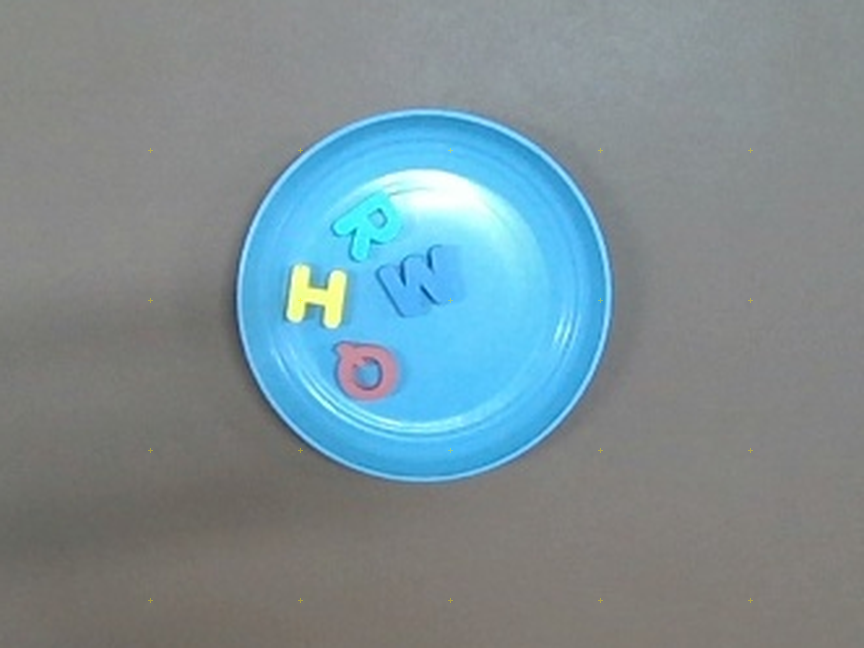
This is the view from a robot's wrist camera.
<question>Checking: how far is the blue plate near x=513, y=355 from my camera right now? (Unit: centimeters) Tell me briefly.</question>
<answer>55.5 centimeters, roughly.</answer>
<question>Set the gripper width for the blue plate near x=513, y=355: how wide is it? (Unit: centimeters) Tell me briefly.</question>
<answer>Probably around 19.7 centimeters.</answer>
